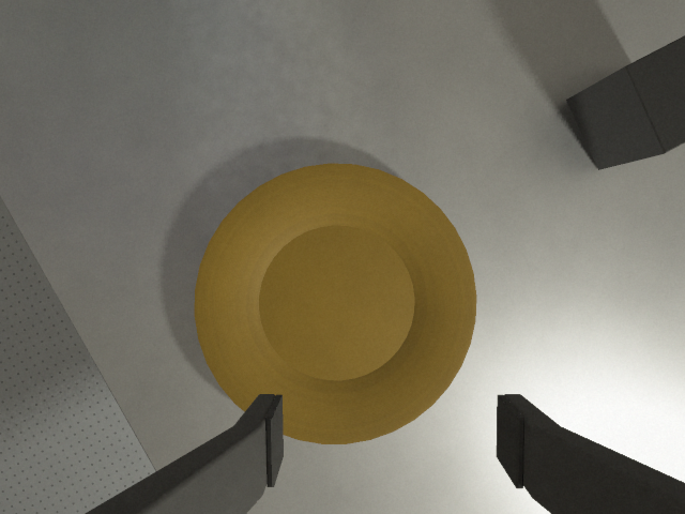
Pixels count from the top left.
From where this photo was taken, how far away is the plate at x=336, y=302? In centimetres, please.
The depth is 31.7 cm.

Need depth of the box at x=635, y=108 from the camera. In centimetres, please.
The box at x=635, y=108 sits about 27.0 cm away.

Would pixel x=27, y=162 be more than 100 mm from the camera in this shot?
Yes.

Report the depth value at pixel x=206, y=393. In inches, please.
I'd say 12.5 in.

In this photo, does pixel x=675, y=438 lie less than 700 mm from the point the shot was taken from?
Yes.

